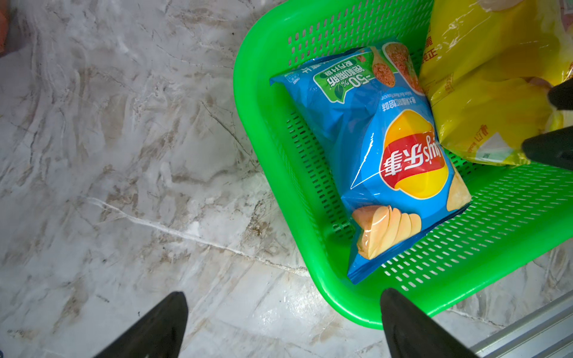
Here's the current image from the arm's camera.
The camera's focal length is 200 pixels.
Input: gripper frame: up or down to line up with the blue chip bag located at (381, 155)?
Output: up
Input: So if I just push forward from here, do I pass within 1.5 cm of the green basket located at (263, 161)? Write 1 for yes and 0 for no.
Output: 0
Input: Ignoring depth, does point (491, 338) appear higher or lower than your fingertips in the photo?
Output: lower
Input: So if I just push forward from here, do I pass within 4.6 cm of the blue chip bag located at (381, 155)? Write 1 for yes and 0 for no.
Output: 0
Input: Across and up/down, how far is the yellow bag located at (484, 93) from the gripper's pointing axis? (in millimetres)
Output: 167 mm right, 76 mm up
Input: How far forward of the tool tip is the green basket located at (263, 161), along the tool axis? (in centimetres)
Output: about 8.5 cm
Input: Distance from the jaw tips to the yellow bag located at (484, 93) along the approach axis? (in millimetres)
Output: about 118 mm
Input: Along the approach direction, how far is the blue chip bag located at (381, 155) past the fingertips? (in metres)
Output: about 0.100 m
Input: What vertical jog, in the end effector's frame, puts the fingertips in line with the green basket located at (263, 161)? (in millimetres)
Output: 32 mm up
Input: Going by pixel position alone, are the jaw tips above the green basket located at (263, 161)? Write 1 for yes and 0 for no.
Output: 0
